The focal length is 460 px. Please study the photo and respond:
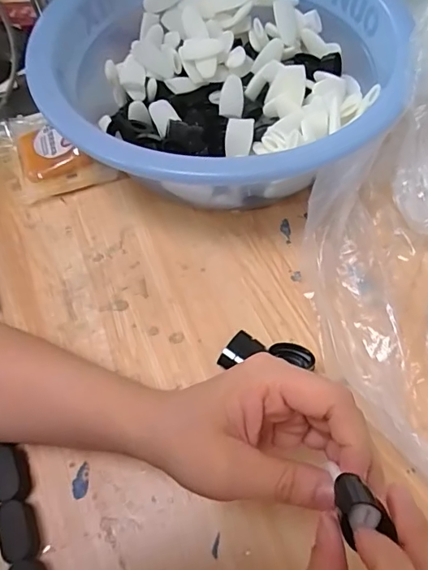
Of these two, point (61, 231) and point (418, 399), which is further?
point (61, 231)

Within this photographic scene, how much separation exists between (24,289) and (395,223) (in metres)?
0.334

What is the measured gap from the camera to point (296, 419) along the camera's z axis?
0.751 feet

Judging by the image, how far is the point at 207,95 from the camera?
516 millimetres

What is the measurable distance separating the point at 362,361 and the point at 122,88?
0.368 meters

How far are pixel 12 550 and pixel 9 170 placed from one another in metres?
0.357

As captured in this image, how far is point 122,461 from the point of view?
1.133ft

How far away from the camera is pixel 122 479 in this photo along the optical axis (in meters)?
0.339

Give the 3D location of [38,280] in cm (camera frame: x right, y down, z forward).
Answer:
(-15.5, -0.5, 43.1)

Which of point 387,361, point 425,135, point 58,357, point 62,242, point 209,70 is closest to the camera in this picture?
point 58,357

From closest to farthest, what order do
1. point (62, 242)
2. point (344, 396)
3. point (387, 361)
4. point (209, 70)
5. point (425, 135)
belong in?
point (344, 396) → point (387, 361) → point (425, 135) → point (62, 242) → point (209, 70)

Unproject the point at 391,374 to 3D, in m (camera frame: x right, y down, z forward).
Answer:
(0.134, 0.066, 0.336)

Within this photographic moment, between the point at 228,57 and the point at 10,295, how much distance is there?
32.9 cm

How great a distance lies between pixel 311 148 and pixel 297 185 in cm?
6.0

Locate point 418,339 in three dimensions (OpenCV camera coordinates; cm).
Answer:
(16.3, 4.3, 35.2)

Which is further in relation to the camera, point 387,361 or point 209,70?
point 209,70

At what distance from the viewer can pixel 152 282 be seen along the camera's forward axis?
1.370 ft

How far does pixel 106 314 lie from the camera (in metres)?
0.410

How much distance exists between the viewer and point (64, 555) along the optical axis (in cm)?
32.1

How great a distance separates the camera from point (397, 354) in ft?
1.116

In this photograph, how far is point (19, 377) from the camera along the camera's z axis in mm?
289

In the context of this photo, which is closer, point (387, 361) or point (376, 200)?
point (387, 361)

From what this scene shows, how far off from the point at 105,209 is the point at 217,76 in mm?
191
